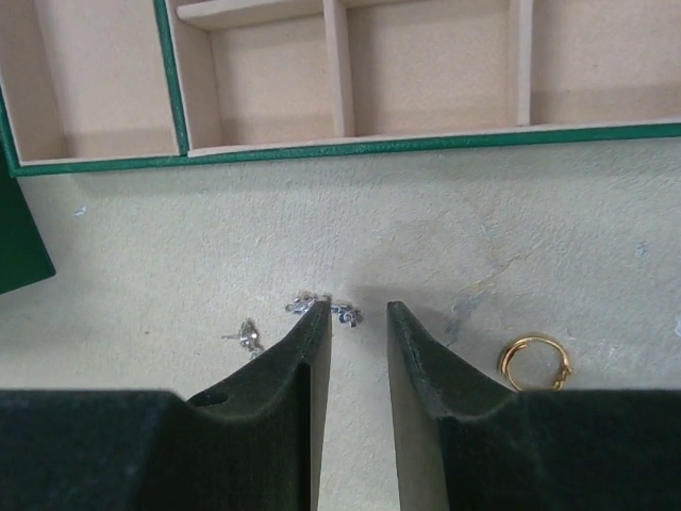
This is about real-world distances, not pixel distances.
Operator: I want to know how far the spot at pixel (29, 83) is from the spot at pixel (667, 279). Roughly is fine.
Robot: approx. 22 centimeters
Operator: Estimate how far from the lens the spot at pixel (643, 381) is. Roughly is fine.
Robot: approx. 14 centimeters
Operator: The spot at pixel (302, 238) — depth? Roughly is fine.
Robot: approx. 16 centimeters
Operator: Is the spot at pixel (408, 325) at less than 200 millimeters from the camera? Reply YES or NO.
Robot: YES
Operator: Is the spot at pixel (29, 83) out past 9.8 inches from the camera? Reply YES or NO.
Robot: NO
